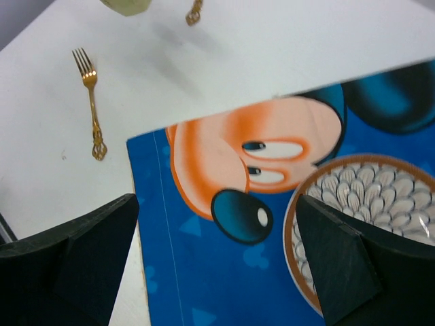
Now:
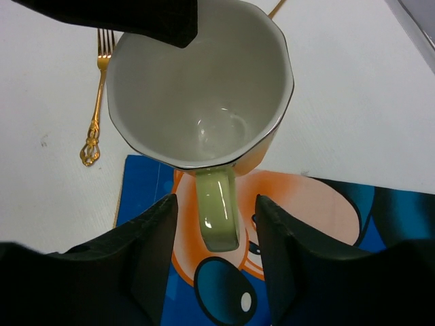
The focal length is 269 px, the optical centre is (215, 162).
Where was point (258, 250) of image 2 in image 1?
[257, 170]
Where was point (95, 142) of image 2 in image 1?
[100, 140]
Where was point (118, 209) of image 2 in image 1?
[134, 182]
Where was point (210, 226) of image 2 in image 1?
moved
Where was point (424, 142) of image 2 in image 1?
[372, 28]
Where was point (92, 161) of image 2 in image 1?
[102, 155]
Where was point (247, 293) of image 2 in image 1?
[260, 209]
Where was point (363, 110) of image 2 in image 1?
[307, 26]
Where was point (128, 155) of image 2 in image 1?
[128, 139]
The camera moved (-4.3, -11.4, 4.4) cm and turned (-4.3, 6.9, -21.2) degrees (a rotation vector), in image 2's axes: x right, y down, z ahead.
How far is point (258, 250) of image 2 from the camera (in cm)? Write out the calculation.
Match in image 1: (257, 170)
Lens distortion: small
With the camera's turn undone = (257, 170) rotated by (4.3, -6.9, 21.2) degrees = (223, 159)
Disparity in y = 159 − 250 = -91 px
Pixels from centre = 159 − 162 = -3 px
Depth = (focal length × move down − pixels from centre × move ahead) / disparity = (269 × (-11.4) − (-3) × 4.4) / (-91) = (-3066.6 − (-13.2)) / (-91) = -3053.4 / (-91) = 33.6 cm
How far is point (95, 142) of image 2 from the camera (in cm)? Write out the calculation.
Match in image 1: (100, 140)
Lens distortion: small
With the camera's turn undone = (100, 140) rotated by (4.3, -6.9, 21.2) degrees = (79, 68)
Disparity in y = 68 − 142 = -74 px
Pixels from centre = 68 − 162 = -94 px
Depth = (focal length × move down − pixels from centre × move ahead) / disparity = (269 × (-11.4) − (-94) × 4.4) / (-74) = (-3066.6 − (-413.6)) / (-74) = -2653 / (-74) = 35.9 cm
